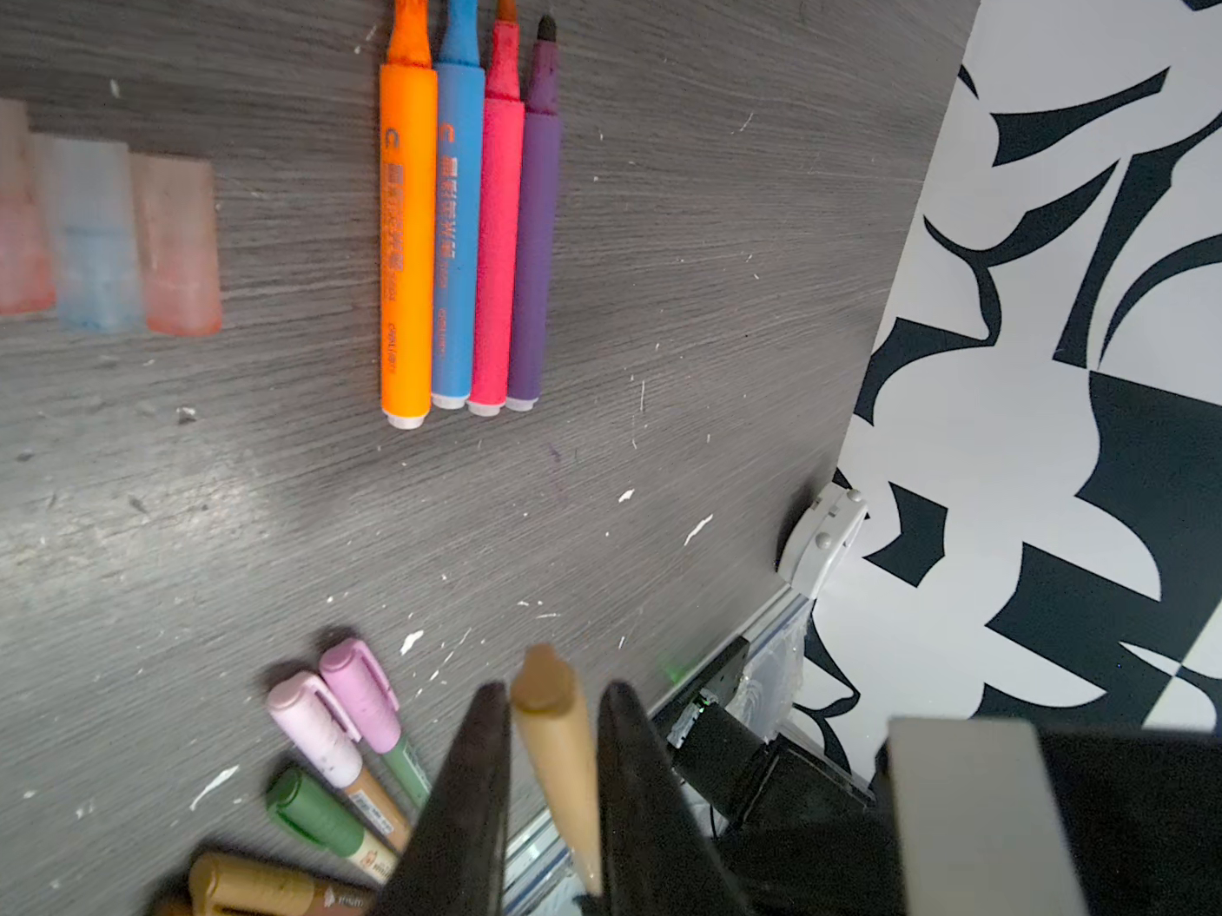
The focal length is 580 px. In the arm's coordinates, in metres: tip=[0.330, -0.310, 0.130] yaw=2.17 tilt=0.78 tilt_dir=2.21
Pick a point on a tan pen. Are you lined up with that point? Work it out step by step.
Tan pen: at (556, 721)
Where the gripper would land if lowered straight down: (545, 724)
Error right in the image ≈ 0.002 m
Error up in the image ≈ -0.001 m
Image right, in the arm's axes = (cos(yaw), sin(yaw)) = (cos(2.17), sin(2.17)) = (-0.564, 0.826)
Image up, in the arm's axes = (-sin(yaw), cos(yaw)) = (-0.826, -0.564)
Move = error right * image right + error up * image up = 0.002 * (-0.564, 0.826) + (-0.001) * (-0.826, -0.564) = (0.000, 0.002) m
Target = tip + move = (0.330, -0.310) + (0.000, 0.002) = (0.330, -0.308) m
Length of the move = sqrt(0.000^2 + 0.002^2) = 0.002 m
Lined up (within 0.02 m)? 0.002 < 0.02, so yes
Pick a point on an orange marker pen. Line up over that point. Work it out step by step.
Orange marker pen: at (405, 73)
Where the gripper would land if lowered straight down: (545, 724)
Error right in the image ≈ 0.048 m (measured parallel to the ground, though from here the point appears left of the landing spot)
Error up in the image ≈ 0.091 m
Image right, in the arm's axes = (cos(yaw), sin(yaw)) = (cos(2.17), sin(2.17)) = (-0.564, 0.826)
Image up, in the arm's axes = (-sin(yaw), cos(yaw)) = (-0.826, -0.564)
Move = error right * image right + error up * image up = 0.048 * (-0.564, 0.826) + 0.091 * (-0.826, -0.564) = (-0.102, -0.012) m
Target = tip + move = (0.330, -0.310) + (-0.102, -0.012) = (0.228, -0.322) m
Length of the move = sqrt((-0.102)^2 + (-0.012)^2) = 0.103 m
Already lined up (within 0.02 m)? 0.103 >= 0.02, so no
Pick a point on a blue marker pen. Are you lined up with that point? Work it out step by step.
Blue marker pen: at (457, 62)
Where the gripper would land if lowered straight down: (545, 724)
Error right in the image ≈ 0.064 m (measured parallel to the ground, though from here the point appears left of the landing spot)
Error up in the image ≈ 0.094 m
Image right, in the arm's axes = (cos(yaw), sin(yaw)) = (cos(2.17), sin(2.17)) = (-0.564, 0.826)
Image up, in the arm's axes = (-sin(yaw), cos(yaw)) = (-0.826, -0.564)
Move = error right * image right + error up * image up = 0.064 * (-0.564, 0.826) + 0.094 * (-0.826, -0.564) = (-0.114, 0.000) m
Target = tip + move = (0.330, -0.310) + (-0.114, 0.000) = (0.216, -0.310) m
Length of the move = sqrt((-0.114)^2 + 0.000^2) = 0.114 m
Lined up (within 0.02 m)? 0.114 >= 0.02, so no
